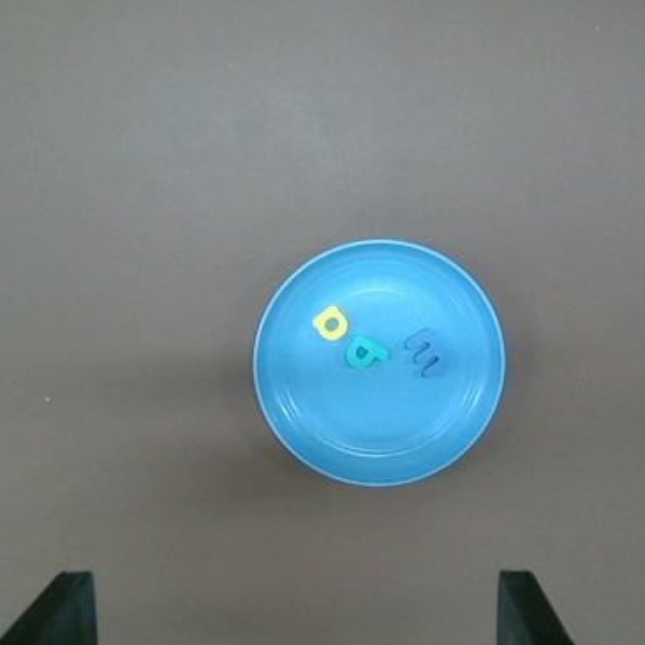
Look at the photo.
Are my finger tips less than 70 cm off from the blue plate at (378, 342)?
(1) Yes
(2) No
(1)
